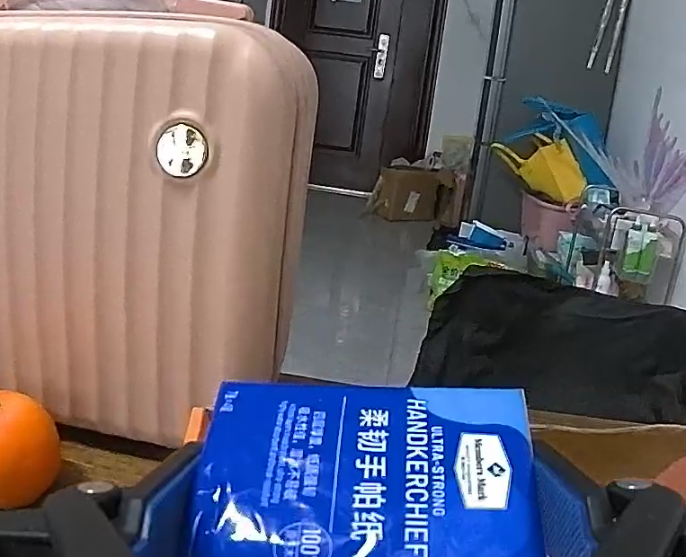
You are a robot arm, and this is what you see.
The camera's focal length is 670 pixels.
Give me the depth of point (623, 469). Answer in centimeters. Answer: About 32.6 centimeters
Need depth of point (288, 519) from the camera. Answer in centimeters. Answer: About 11.6 centimeters
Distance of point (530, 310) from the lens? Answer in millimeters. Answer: About 1132 millimeters
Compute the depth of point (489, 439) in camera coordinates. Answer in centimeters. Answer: About 13.0 centimeters
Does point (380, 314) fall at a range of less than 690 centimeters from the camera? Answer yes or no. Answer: Yes
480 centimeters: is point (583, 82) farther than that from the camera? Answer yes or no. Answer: No
